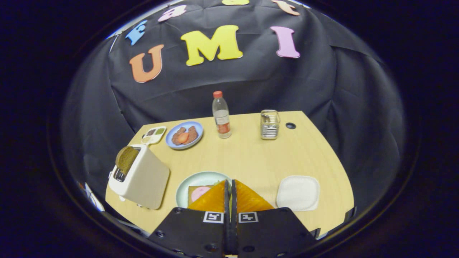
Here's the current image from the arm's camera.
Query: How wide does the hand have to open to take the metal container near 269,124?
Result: The true width of the metal container near 269,124 is 7.5 cm.
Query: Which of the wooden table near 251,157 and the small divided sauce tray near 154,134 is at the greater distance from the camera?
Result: Out of the wooden table near 251,157 and the small divided sauce tray near 154,134, the one further from the camera is the small divided sauce tray.
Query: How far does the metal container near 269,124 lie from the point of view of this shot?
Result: Seen from the camera, the metal container near 269,124 lies at a depth of 44.7 cm.
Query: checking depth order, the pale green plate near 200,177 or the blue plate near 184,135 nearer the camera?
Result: Comparing the pale green plate near 200,177 with the blue plate near 184,135, the nearer to the camera is the pale green plate.
